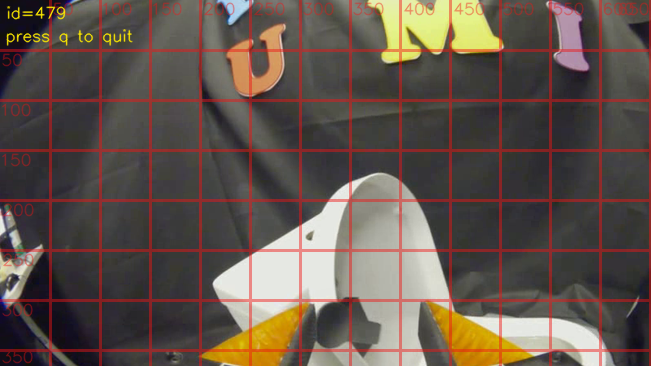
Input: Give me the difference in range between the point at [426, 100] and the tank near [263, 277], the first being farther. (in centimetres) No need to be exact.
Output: Approximately 49 centimetres.
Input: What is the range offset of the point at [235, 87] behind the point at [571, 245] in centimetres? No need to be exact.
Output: Approximately 41 centimetres.
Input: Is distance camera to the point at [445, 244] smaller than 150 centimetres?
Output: Yes.
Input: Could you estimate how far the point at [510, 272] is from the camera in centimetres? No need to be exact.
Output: Approximately 86 centimetres.
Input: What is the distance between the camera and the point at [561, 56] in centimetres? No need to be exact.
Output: Approximately 48 centimetres.
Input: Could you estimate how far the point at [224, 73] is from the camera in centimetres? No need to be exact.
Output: Approximately 106 centimetres.
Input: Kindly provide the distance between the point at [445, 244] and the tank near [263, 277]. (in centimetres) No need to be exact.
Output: Approximately 88 centimetres.
